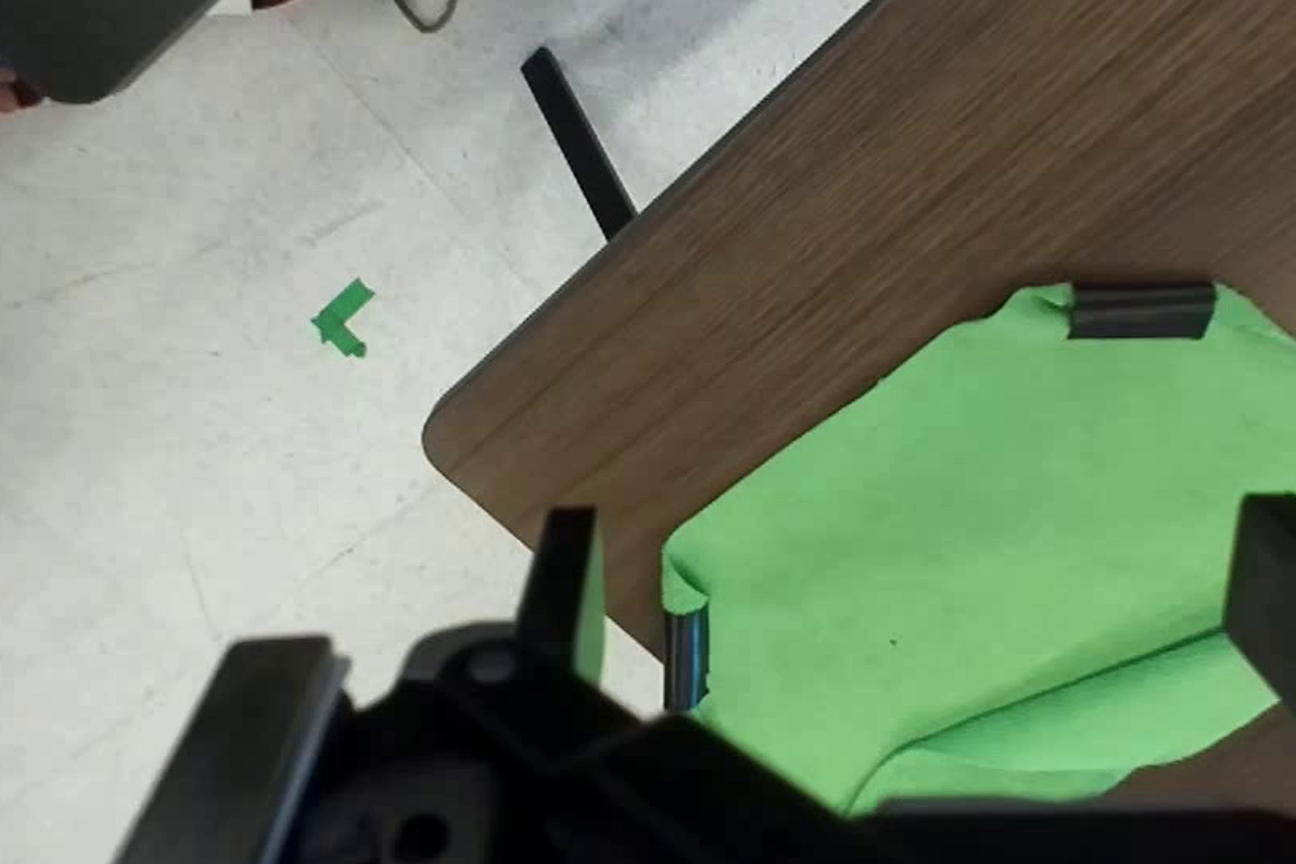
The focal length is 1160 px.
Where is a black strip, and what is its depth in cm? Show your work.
Location: (1115, 313)
Endpoints: (1071, 311), (1212, 311)
Apparent size = 1212 − 1071 = 141 px
Physical size ≈ 5.2 cm
Distance from the camera = focal length × physical size / apparent size = 1160 × 5.2 / 141 = 42.8 cm
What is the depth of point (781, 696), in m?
0.52
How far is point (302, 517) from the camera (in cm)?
130.2
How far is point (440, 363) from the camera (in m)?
1.22
